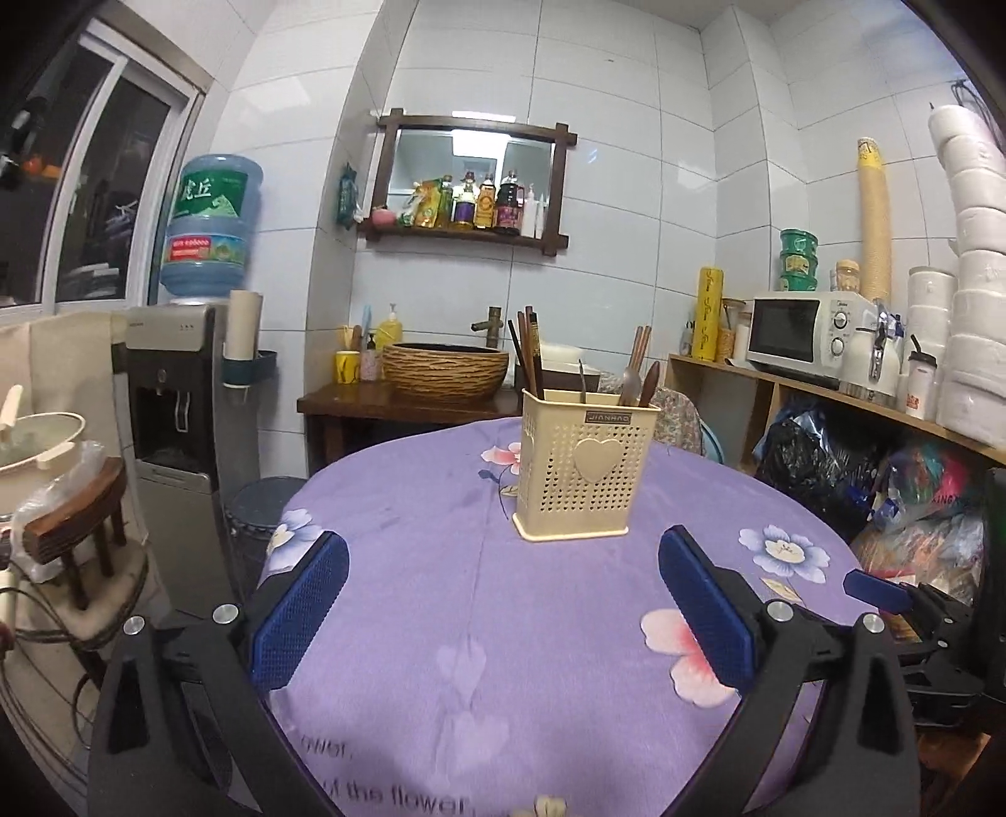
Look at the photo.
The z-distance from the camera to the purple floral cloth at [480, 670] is 22.4 cm.
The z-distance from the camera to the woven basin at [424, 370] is 99.7 cm.
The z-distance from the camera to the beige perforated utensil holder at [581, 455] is 38.4 cm.
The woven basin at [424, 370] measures 14.7 cm across.
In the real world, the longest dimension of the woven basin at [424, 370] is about 34.7 cm.
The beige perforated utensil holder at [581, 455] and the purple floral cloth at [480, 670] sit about 23.1 cm from each other.
